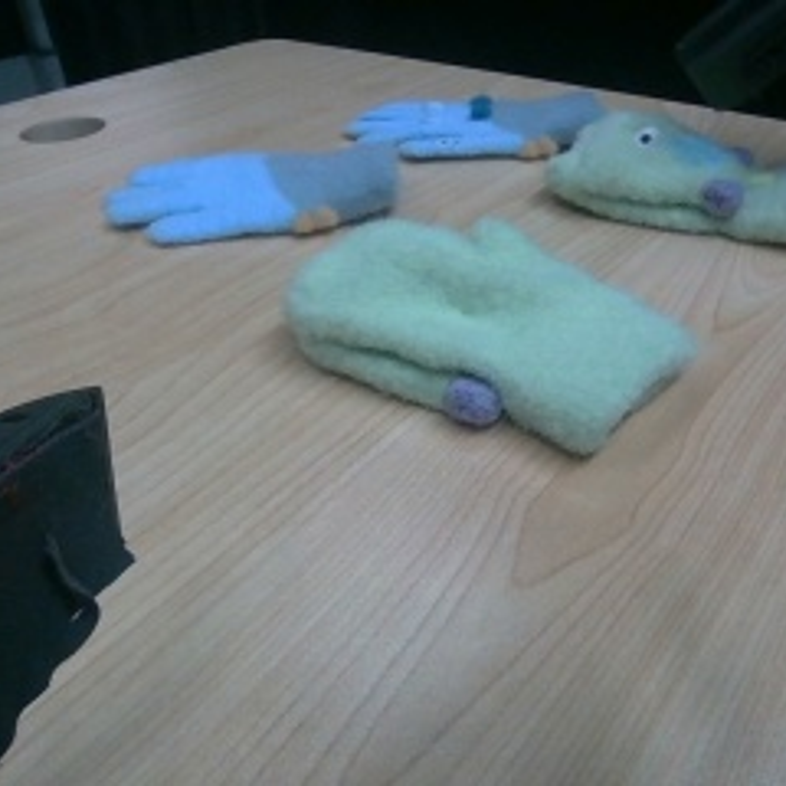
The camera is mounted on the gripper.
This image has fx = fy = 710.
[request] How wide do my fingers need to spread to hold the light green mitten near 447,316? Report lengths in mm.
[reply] 108 millimeters
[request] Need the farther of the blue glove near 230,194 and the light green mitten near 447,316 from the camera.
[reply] the blue glove
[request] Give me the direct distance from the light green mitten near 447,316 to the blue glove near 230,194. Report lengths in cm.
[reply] 15.0 centimeters
